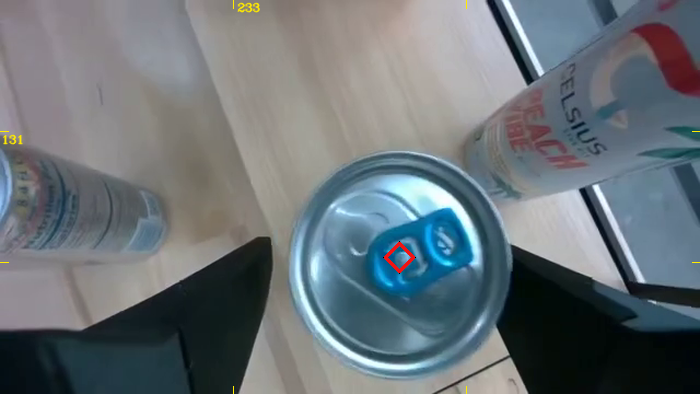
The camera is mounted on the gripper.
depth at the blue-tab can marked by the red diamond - 0.083 metres
